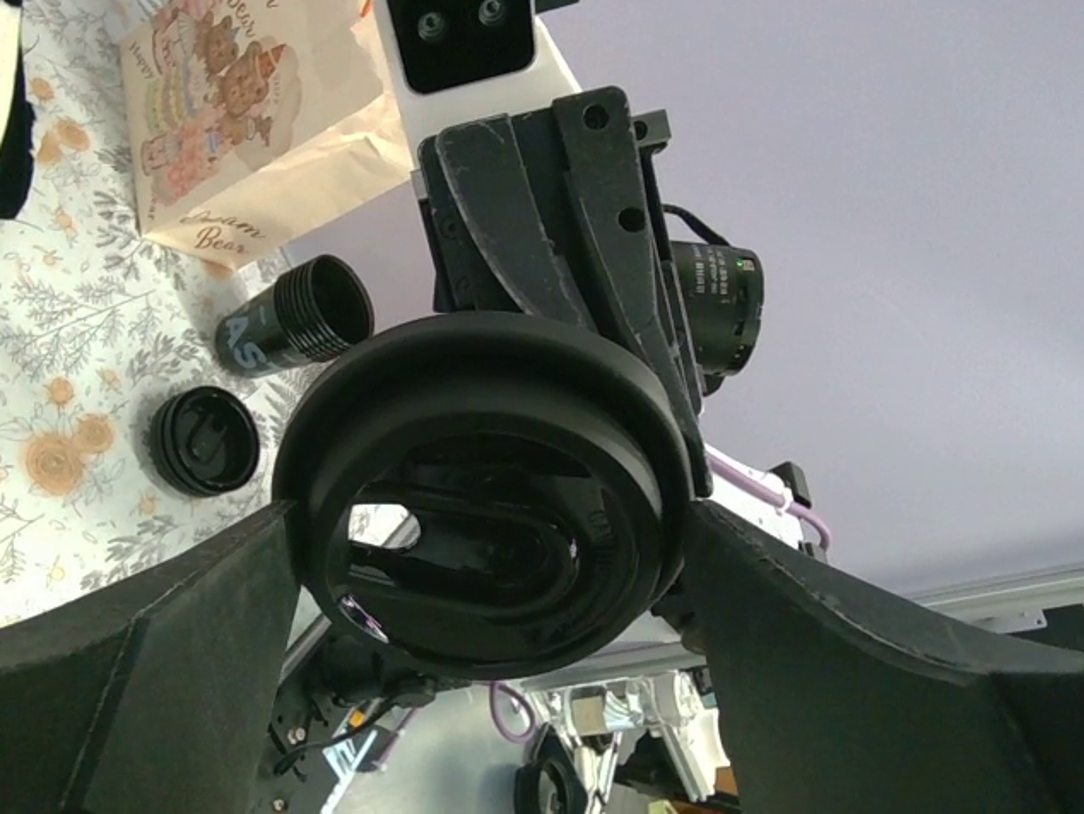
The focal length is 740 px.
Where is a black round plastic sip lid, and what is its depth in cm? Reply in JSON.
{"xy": [204, 445], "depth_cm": 60.2}
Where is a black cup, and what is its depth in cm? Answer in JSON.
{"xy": [294, 327], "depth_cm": 63.5}
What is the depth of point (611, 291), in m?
0.18
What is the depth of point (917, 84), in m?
0.67
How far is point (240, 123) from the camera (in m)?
0.61
